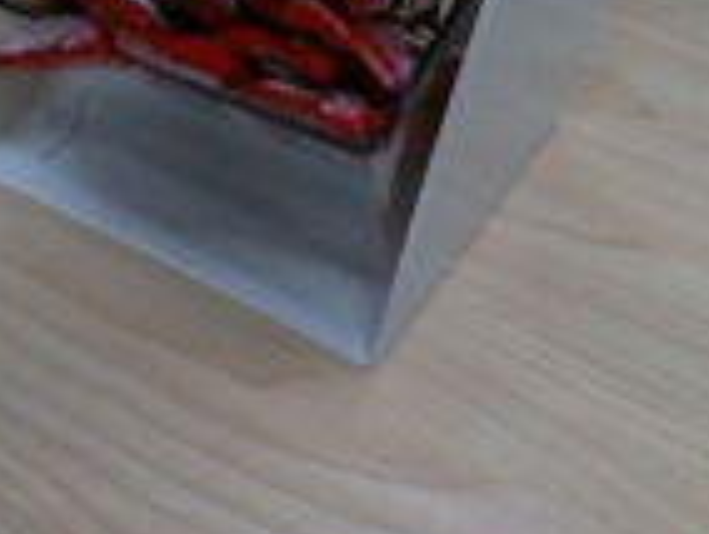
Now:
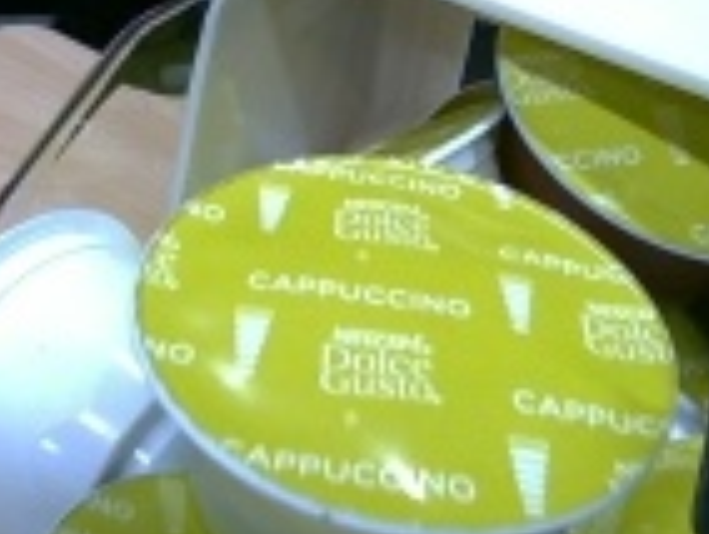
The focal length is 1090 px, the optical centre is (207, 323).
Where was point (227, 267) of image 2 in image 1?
out of view
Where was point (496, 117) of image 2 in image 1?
out of view
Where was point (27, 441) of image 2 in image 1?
out of view
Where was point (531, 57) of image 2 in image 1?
out of view
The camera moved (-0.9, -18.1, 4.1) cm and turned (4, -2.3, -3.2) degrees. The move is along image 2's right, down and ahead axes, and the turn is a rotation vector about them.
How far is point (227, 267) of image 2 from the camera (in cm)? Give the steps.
Same point in image 1: out of view, so can't triangulate
Estimated depth ≈ 10.9 cm
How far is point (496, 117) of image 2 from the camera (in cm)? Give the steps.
Same point in image 1: out of view, so can't triangulate
Estimated depth ≈ 13.7 cm
